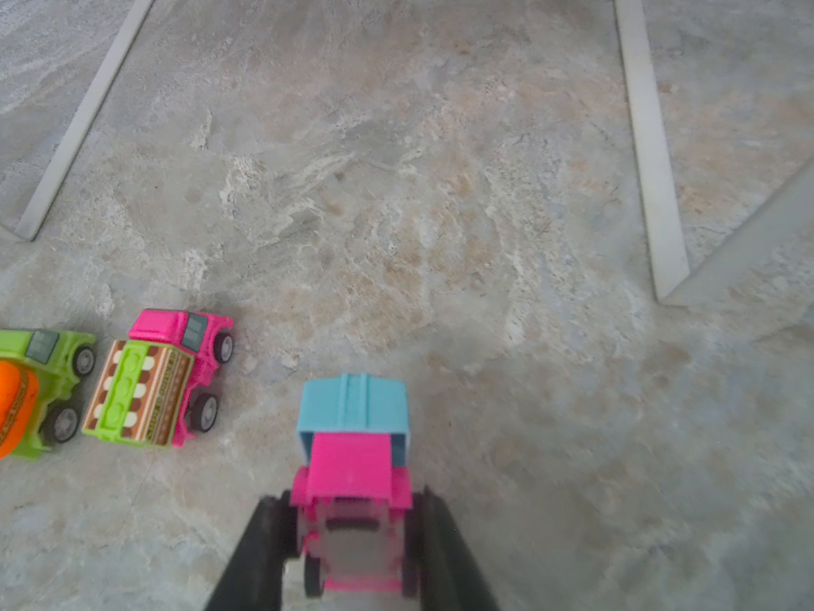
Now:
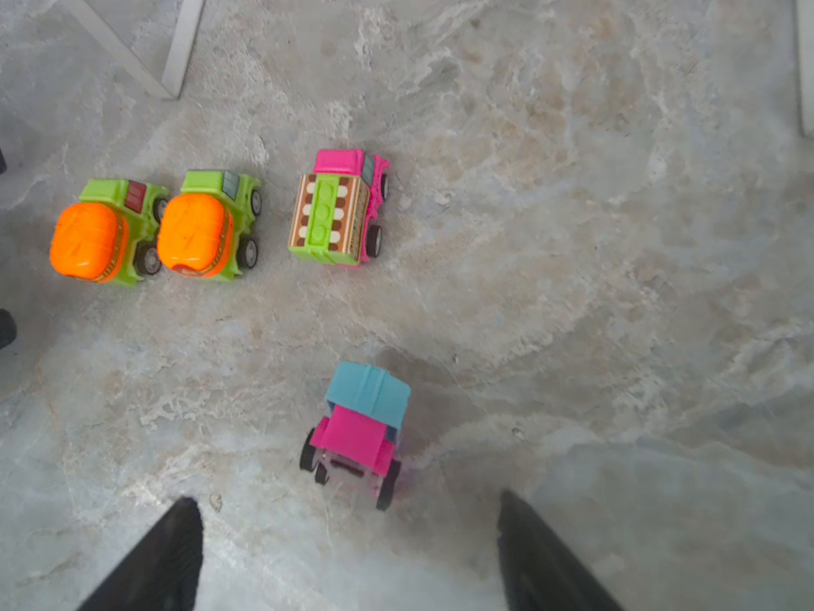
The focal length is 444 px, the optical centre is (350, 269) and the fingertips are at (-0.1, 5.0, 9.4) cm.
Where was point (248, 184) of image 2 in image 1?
[72, 343]
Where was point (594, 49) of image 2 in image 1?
[452, 205]
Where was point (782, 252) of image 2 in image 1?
[648, 434]
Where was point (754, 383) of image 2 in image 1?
[629, 607]
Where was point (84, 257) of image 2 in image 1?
out of view
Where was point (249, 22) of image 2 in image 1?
[121, 167]
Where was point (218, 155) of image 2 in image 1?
[61, 304]
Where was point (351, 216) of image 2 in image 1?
[154, 394]
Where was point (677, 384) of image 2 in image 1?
[541, 607]
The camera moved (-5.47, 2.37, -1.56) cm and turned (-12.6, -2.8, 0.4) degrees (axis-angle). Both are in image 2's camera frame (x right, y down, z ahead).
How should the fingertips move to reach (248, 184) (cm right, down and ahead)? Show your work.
Same point in image 1: (72, 343)
Lens distortion: small
With the camera's turn undone = (72, 343) rotated by (12.6, 2.8, -0.4) degrees = (105, 246)
Parallax in x = 105 - 248 = -143 px
Pixels from centre = 105 - 350 = -245 px
Depth = (focal length * move right - pixels from centre * move ahead) / parallax = (444 * (-5.47) - (-245) * (-1.56)) / (-143) = (-2428.68 - 382.2) / (-143) = -2810.88 / (-143) = 19.7 cm
Right of the camera ~ -4.5 cm
Down from the camera ~ -3.5 cm
From the fingertips = (right, down, depth) - fingertips = (-4.5, -3.5, 19.7) - (-0.1, 5.0, 9.4) = (-4.4, -8.5, 10.3) cm
Between the fingers? no
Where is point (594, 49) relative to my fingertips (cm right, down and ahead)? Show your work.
Same point in image 1: (452, 205)
Lens distortion: small
With the camera's turn undone = (452, 205) rotated by (12.6, 2.8, -0.4) degrees = (481, 98)
Parallax in x = 481 - 594 = -113 px
Pixels from centre = 481 - 350 = 131 px
Depth = (focal length * move right - pixels from centre * move ahead) / parallax = (444 * (-5.47) - 131 * (-1.56)) / (-113) = (-2428.68 - (-204.36)) / (-113) = -2224.32 / (-113) = 19.7 cm
Right of the camera ~ 10.9 cm
Down from the camera ~ -9.2 cm
From the fingertips = (right, down, depth) - fingertips = (10.9, -9.2, 19.7) - (-0.1, 5.0, 9.4) = (11.0, -14.2, 10.3) cm
Between the fingers? no
